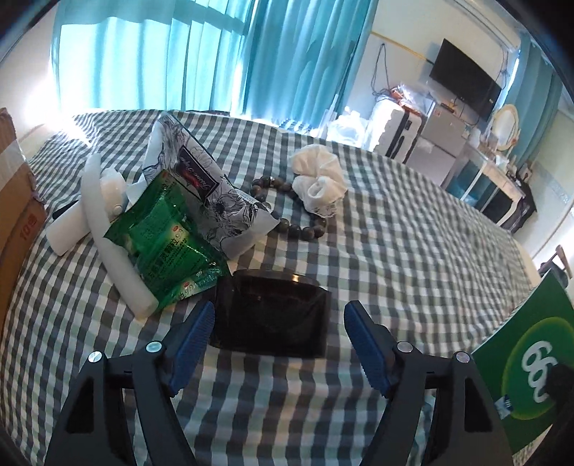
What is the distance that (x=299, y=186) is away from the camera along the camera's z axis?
0.682 ft

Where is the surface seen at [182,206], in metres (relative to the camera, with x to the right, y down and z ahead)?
(-0.064, -0.026, 0.134)

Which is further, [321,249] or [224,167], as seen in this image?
[224,167]

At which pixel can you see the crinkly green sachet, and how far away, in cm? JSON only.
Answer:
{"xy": [169, 229], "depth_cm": 12.7}

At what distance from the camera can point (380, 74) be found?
1.177 m

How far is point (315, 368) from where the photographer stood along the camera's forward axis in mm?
126

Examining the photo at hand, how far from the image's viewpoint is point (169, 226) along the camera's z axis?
0.127 m

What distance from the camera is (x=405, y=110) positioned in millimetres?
1050

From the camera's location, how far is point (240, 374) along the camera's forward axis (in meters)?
0.117

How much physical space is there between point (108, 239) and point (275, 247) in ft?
0.445

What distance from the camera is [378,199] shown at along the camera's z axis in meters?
0.243

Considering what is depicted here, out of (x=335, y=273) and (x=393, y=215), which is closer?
(x=335, y=273)

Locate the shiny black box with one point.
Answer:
(271, 315)

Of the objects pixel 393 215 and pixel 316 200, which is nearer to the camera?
pixel 316 200

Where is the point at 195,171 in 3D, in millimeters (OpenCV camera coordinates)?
(-51, -45, 122)

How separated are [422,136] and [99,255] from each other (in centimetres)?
168.5

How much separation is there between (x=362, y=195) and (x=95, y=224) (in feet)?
0.892

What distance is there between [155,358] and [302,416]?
100 millimetres

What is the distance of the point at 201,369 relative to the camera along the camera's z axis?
11.6 cm
